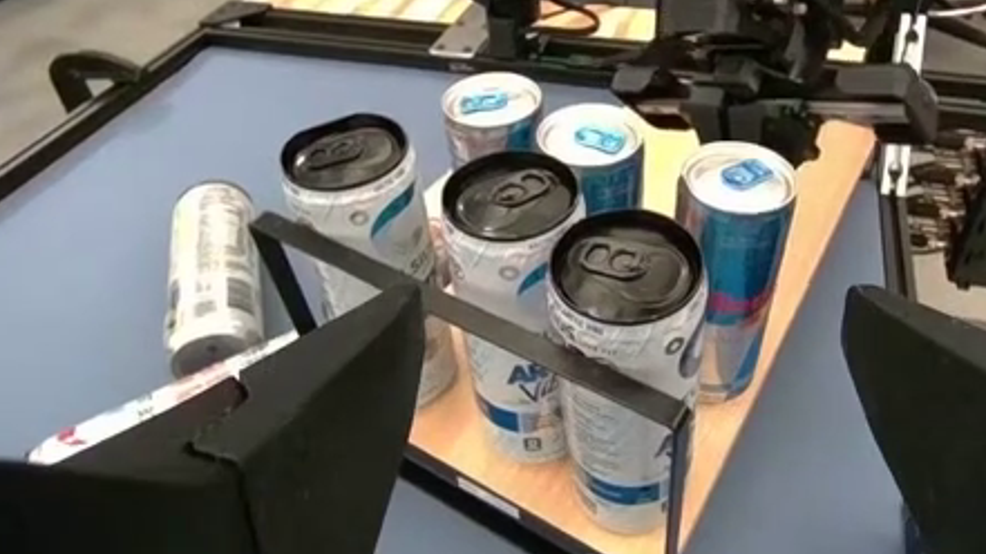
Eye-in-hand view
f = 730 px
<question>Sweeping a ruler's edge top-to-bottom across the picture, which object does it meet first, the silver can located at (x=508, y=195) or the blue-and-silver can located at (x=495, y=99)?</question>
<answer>The blue-and-silver can.</answer>
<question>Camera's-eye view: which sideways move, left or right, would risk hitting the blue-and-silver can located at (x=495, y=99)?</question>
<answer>Left.</answer>
